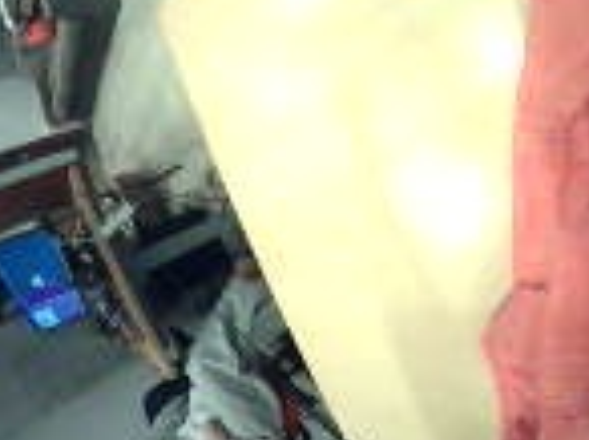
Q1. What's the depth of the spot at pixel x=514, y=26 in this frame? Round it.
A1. I'd say 11 cm.

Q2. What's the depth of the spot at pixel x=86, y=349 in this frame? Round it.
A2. I'd say 183 cm.

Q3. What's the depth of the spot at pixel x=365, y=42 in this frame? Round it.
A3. I'd say 17 cm.

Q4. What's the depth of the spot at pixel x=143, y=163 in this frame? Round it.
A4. I'd say 256 cm.

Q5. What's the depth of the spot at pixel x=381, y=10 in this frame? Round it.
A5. I'd say 16 cm.

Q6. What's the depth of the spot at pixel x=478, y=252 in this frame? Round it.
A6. I'd say 17 cm.

